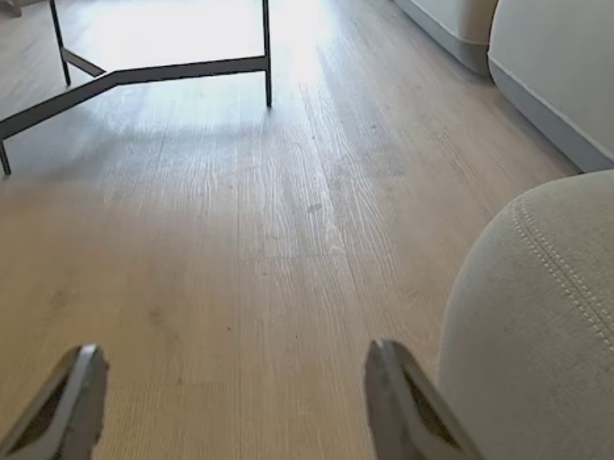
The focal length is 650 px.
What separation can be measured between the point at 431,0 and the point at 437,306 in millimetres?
1284

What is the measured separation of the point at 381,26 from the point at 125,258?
5.007ft

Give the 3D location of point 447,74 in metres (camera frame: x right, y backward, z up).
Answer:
(0.376, -1.826, 0.420)

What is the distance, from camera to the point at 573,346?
1.238 ft

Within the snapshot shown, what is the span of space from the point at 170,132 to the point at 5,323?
29.43 inches

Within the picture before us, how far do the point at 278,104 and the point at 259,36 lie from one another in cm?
68.4

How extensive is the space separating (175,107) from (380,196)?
0.729 meters

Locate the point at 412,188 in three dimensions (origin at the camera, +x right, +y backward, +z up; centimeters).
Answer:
(19.7, -126.8, 7.8)

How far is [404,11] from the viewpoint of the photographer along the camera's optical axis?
231.9 centimetres

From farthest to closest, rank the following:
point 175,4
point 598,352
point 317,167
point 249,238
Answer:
point 175,4
point 317,167
point 249,238
point 598,352

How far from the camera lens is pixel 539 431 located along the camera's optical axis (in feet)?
1.268

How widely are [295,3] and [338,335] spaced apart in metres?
2.128

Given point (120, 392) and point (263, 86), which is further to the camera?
point (263, 86)

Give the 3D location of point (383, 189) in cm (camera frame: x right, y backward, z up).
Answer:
(14.3, -126.3, 7.6)

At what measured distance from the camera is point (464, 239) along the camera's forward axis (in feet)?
3.606

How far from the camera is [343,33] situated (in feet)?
7.427

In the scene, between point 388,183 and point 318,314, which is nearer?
point 318,314

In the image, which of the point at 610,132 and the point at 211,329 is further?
the point at 610,132

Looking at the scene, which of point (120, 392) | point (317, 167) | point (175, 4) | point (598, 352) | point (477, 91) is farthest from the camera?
point (175, 4)

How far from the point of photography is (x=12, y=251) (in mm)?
1121

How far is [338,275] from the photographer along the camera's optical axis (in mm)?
1022

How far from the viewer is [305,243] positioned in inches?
43.71

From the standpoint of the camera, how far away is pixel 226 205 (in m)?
1.234
